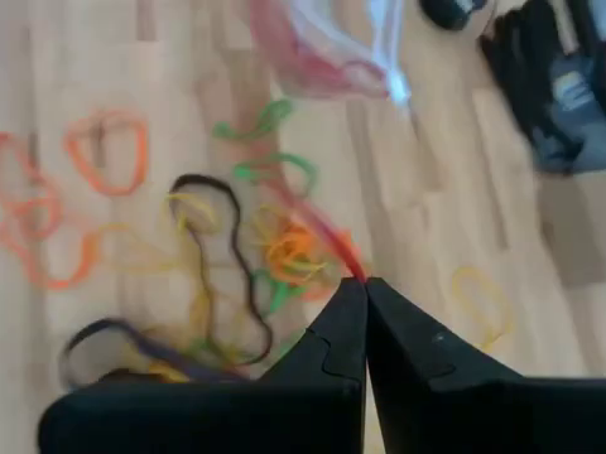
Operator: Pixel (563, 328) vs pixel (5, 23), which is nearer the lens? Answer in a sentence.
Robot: Comparing pixel (563, 328) and pixel (5, 23), the smaller distance from the camera belongs to pixel (5, 23).
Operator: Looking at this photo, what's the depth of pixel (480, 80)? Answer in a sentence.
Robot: Measured from the camera, pixel (480, 80) is 434 mm away.
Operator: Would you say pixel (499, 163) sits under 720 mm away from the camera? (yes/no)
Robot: Yes
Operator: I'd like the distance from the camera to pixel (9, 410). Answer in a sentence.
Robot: Pixel (9, 410) sits 266 mm from the camera.
